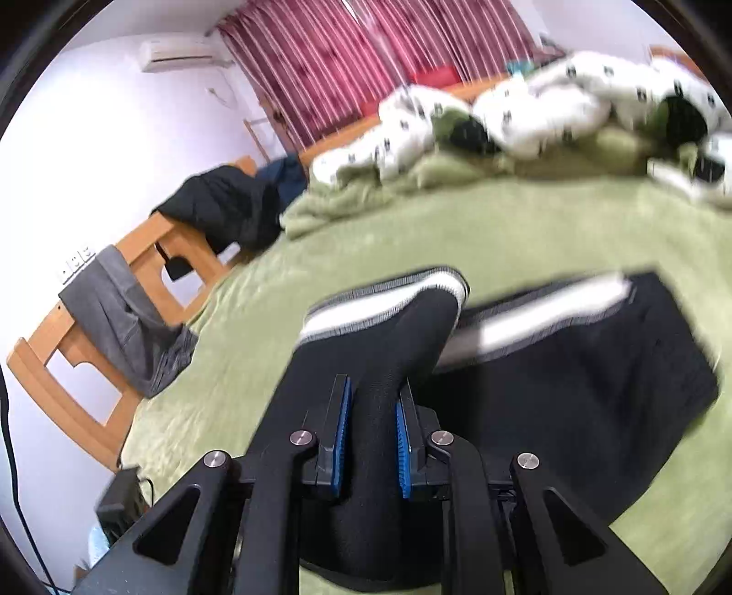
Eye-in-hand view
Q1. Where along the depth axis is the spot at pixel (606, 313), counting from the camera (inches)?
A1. about 7.5 inches

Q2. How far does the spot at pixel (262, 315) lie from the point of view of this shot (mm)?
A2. about 594 millimeters

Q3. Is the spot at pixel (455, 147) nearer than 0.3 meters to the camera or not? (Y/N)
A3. N

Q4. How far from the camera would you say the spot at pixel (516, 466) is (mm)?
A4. about 64 millimeters

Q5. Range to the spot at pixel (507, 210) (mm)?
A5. about 468 millimeters

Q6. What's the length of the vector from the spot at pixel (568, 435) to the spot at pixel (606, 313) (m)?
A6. about 0.119 meters

